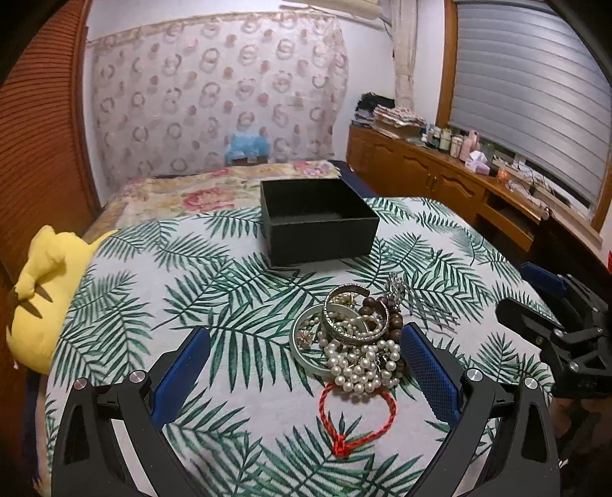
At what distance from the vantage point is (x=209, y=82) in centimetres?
140.2

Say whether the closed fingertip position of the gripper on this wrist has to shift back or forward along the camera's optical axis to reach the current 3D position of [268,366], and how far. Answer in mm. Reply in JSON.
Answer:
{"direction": "forward", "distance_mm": 48}

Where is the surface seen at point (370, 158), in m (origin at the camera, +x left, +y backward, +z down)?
(-0.565, -1.886, -0.902)

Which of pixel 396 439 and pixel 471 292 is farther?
pixel 471 292

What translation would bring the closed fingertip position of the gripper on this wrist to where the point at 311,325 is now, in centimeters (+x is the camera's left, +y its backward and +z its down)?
(-0.5, -8.1, 2.6)

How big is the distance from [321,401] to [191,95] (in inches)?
84.82

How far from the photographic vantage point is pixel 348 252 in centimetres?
28.4

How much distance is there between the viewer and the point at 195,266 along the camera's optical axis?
0.262 meters

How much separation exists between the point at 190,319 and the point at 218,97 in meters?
2.032

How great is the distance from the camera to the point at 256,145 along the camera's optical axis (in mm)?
1847

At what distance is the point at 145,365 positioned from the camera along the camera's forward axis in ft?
0.518

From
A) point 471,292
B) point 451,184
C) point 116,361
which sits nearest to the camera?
point 116,361

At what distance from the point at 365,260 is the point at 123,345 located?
29.3 cm

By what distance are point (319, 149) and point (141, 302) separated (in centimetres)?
218.9

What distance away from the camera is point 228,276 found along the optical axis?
0.831 ft

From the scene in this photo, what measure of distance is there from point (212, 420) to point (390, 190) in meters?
1.886

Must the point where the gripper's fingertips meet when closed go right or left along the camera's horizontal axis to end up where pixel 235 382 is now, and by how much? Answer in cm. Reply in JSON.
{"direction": "left", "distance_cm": 5.6}

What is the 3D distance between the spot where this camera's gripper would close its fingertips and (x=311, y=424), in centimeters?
8.6

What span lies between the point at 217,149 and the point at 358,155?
129.2 cm

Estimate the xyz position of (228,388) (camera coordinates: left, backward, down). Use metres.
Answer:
(0.061, -0.159, 0.101)

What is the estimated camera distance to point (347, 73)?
1668 millimetres

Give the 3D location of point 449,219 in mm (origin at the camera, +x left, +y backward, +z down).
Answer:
(-290, -407, -83)

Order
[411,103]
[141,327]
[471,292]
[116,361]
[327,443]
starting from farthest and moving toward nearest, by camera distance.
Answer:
1. [411,103]
2. [471,292]
3. [141,327]
4. [116,361]
5. [327,443]

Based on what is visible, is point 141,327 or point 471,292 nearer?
point 141,327

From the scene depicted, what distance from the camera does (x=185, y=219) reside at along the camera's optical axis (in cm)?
34.2

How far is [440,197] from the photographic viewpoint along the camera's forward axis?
1.276 metres

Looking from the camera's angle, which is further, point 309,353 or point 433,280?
point 433,280
